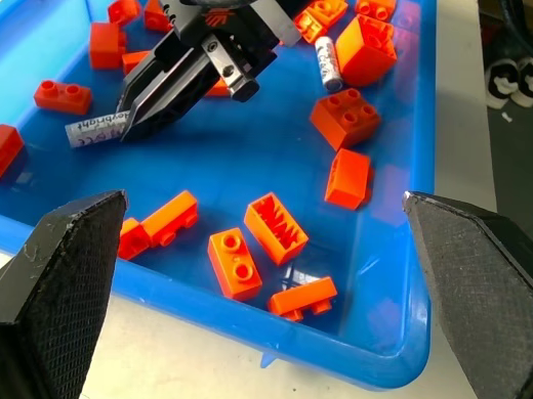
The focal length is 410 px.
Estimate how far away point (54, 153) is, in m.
0.22
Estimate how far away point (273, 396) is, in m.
0.17
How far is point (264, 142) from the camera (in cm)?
24.5
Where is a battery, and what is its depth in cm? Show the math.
Pixel: (105, 128)
Edge pixels: (67, 136), (126, 124)
Size in the image = √((126 − 67)² + (136 − 124)²) = 60 px
Actual size ≈ 3.1 cm
Distance from the camera = focal length × actual size ÷ size in the image = 410 × 3.1 ÷ 60 = 21.2 cm
